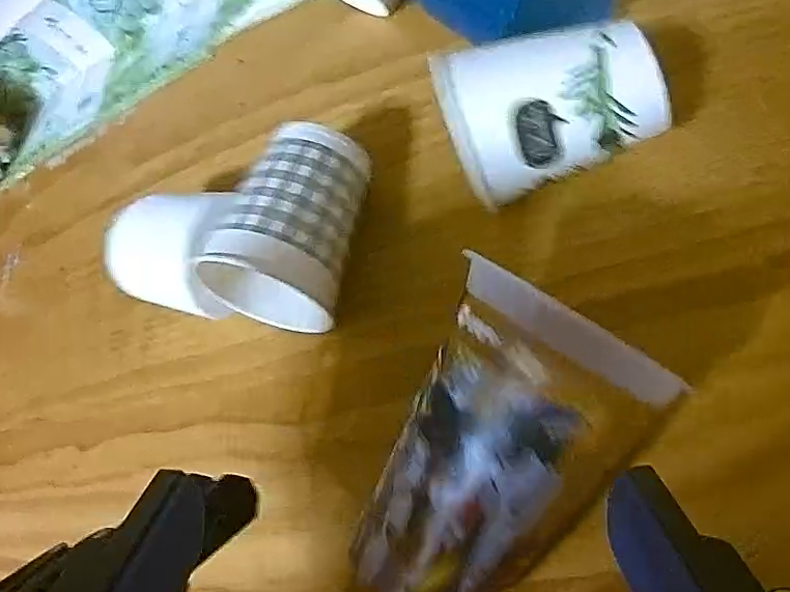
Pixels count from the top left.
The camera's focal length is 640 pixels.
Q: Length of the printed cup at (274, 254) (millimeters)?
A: 100 mm
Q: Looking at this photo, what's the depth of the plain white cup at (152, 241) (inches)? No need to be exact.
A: 12 in
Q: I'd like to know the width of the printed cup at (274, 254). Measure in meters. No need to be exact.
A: 0.06 m
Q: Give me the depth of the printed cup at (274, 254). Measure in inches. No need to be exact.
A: 11 in
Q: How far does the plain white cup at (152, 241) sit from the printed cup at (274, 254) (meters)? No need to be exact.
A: 0.09 m
